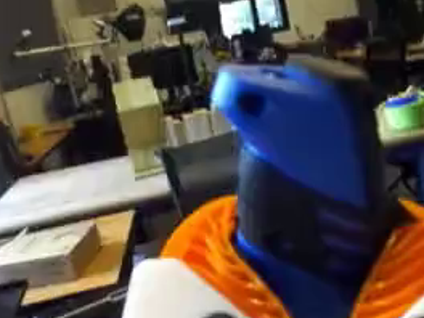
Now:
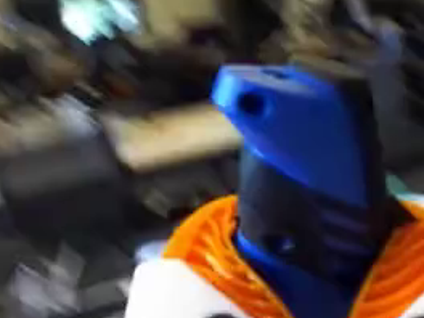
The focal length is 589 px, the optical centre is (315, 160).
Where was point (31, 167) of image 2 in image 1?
[198, 162]
